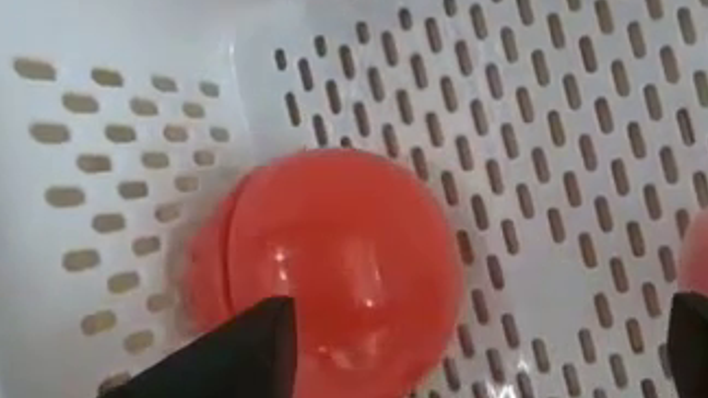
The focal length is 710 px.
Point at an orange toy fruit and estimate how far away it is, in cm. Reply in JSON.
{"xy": [331, 235], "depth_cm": 12.3}
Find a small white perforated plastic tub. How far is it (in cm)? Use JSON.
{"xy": [636, 12], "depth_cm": 15.6}
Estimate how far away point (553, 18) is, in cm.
16.1
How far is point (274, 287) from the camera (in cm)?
12.4
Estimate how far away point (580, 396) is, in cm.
16.4
